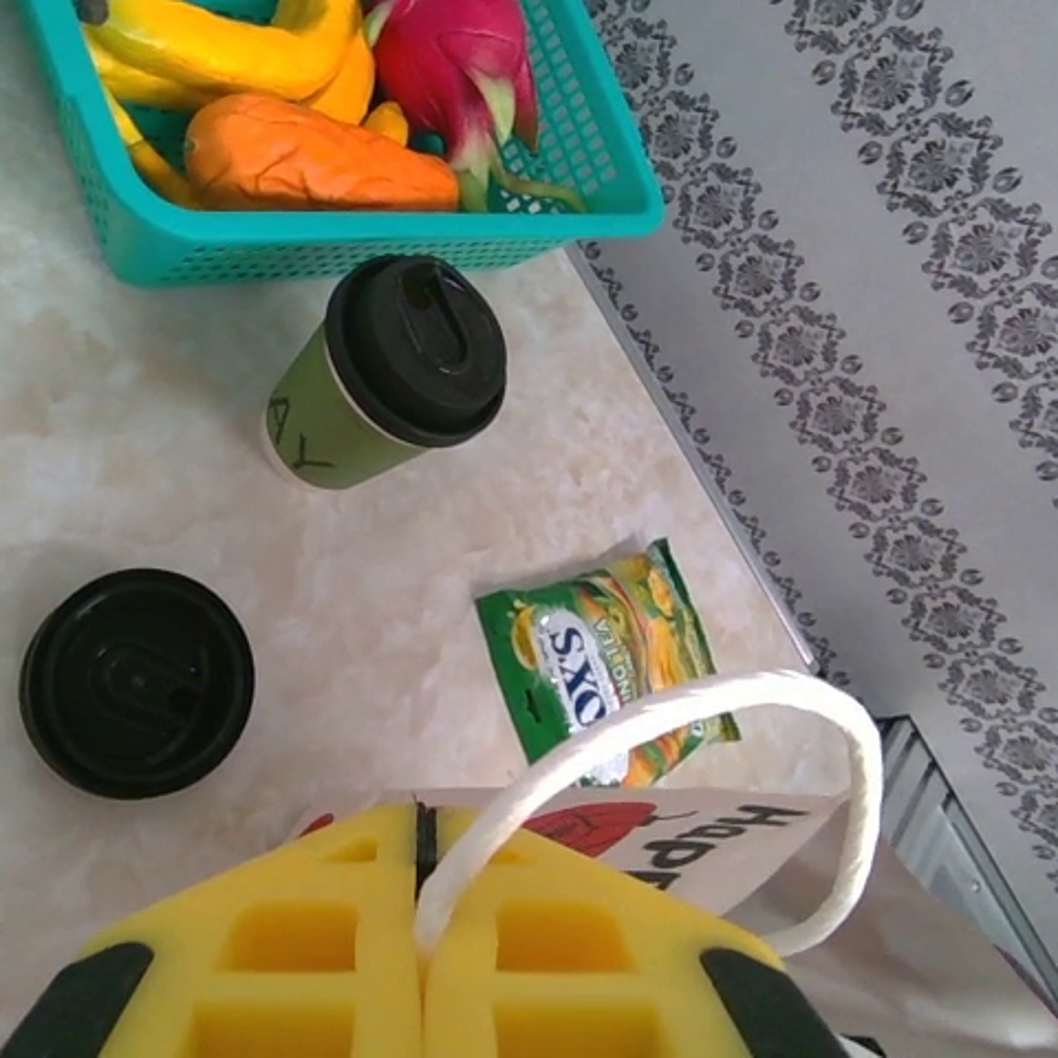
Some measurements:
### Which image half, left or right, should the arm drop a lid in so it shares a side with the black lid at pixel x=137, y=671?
left

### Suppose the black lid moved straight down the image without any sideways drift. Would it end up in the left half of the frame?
yes

